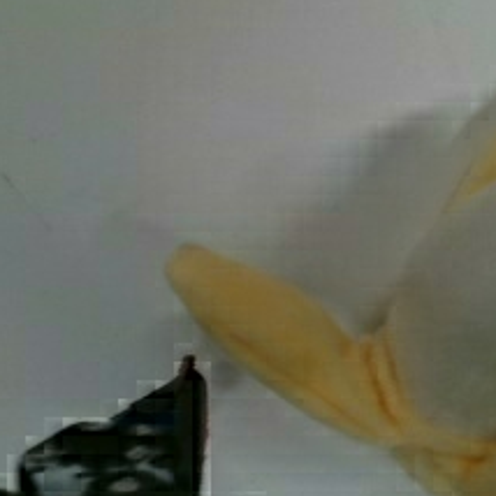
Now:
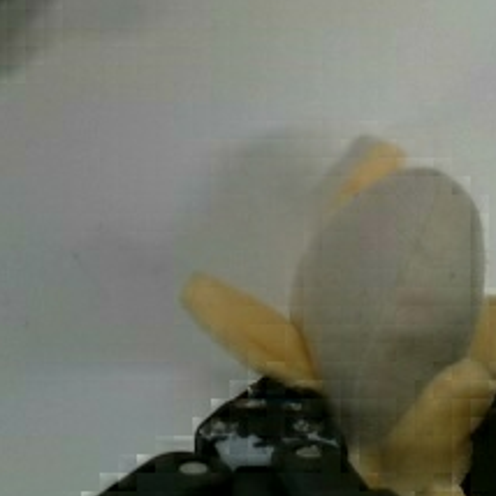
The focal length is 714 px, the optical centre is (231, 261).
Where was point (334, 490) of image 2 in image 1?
on the gripper
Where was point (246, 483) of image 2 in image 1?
on the gripper
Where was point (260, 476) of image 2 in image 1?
on the gripper
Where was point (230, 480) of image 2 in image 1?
on the gripper
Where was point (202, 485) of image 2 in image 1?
on the gripper
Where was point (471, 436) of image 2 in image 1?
on the gripper
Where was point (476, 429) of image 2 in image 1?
on the gripper
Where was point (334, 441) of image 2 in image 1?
on the gripper
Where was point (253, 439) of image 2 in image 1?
on the gripper
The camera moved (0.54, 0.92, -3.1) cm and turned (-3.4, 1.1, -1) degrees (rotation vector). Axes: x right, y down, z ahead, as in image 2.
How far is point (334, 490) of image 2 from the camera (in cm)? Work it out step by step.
In image 1: it moves with the camera, so can't triangulate
Depth: about 9.8 cm
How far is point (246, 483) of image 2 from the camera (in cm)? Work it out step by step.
In image 1: it moves with the camera, so can't triangulate
Depth: about 11.2 cm
